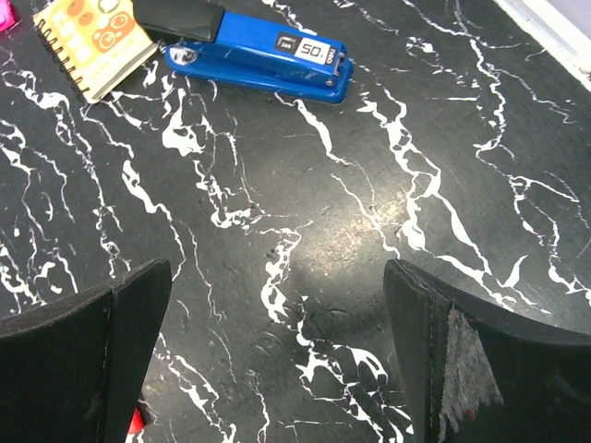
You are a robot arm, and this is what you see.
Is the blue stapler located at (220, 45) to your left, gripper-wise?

yep

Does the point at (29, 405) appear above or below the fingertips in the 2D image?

below

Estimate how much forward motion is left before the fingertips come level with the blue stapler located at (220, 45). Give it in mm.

160 millimeters

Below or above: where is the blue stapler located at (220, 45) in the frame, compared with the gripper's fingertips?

above

